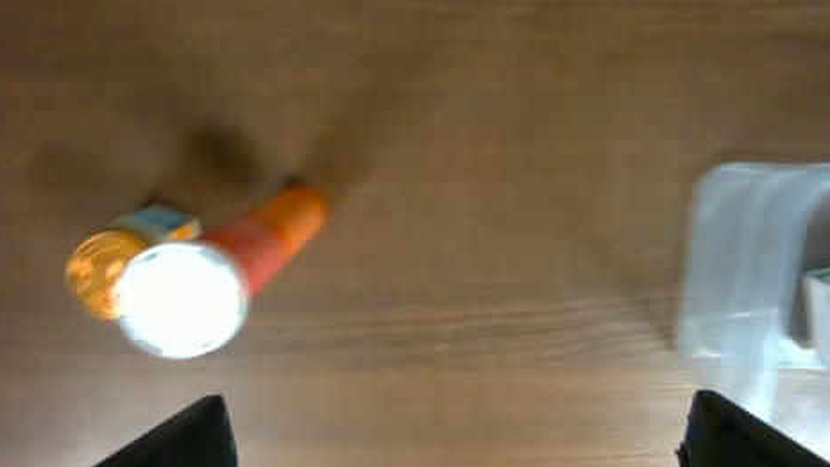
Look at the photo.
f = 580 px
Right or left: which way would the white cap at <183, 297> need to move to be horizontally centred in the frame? right
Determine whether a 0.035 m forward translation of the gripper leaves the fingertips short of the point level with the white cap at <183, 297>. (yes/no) yes
